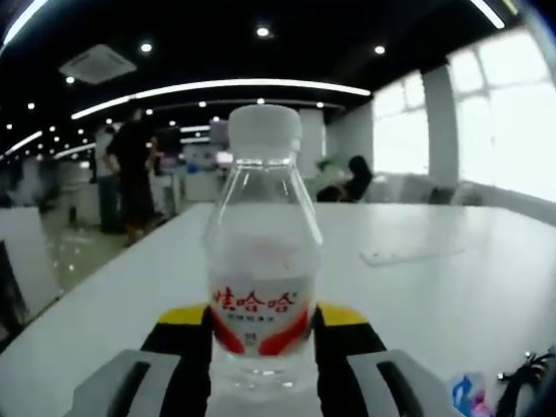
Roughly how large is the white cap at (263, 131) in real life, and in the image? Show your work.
Actual size ≈ 3.0 cm
Endpoints: (228, 131), (301, 131)
Apparent size = 301 - 228 = 73 px
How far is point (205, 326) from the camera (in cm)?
8.5
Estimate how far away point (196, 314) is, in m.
0.090
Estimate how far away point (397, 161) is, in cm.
318.5
